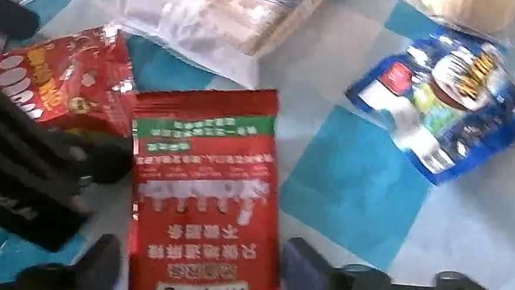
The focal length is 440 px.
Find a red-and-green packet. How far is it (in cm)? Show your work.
Location: (203, 206)
Edges: (129, 229), (278, 229)
Size in the image = 278 − 129 = 149 px
True size ≈ 5.1 cm
Depth = focal length × true size / size in the image = 440 × 5.1 / 149 = 15.1 cm
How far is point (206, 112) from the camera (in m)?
0.162
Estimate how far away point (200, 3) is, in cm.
20.3
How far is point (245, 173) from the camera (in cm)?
15.3
